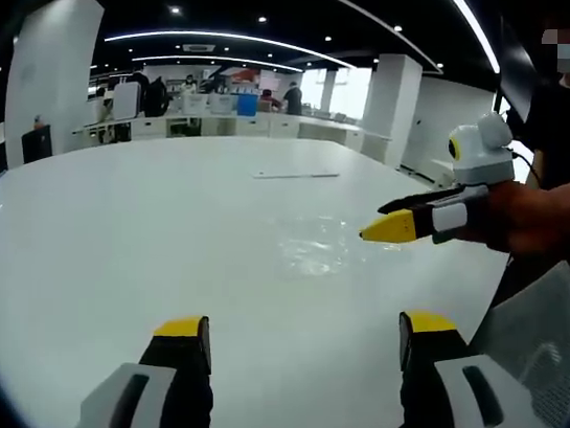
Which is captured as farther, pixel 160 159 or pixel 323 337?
pixel 160 159

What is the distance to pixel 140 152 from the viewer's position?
70.5 centimetres

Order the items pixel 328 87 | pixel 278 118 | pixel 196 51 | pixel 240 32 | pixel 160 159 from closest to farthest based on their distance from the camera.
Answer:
pixel 160 159 < pixel 278 118 < pixel 240 32 < pixel 196 51 < pixel 328 87

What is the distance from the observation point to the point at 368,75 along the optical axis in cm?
451.5

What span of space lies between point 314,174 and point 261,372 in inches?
23.53

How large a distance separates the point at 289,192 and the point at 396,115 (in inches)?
168.21

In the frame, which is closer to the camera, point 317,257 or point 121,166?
point 317,257

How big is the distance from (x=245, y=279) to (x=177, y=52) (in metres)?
6.270

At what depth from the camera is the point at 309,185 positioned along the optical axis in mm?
589

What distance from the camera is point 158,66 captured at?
4252 millimetres

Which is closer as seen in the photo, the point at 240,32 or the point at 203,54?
the point at 240,32

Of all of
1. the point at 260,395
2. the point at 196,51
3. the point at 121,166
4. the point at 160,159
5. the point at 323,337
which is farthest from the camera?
the point at 196,51

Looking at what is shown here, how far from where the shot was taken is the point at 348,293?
0.869 feet

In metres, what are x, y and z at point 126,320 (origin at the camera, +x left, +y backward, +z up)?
(0.174, -0.172, -0.112)

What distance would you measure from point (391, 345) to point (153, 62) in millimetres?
6793

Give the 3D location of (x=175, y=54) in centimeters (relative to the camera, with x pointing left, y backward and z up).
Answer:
(290.5, -406.6, 403.4)

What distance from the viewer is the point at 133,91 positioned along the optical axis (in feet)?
4.943

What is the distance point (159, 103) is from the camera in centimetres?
174.2

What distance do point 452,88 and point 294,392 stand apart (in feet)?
19.742

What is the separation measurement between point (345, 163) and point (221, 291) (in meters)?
0.797

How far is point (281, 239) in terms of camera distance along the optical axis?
35.4cm

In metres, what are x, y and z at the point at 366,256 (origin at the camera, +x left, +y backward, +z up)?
(-0.132, -0.340, -0.070)

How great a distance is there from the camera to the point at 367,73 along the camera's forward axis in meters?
4.538
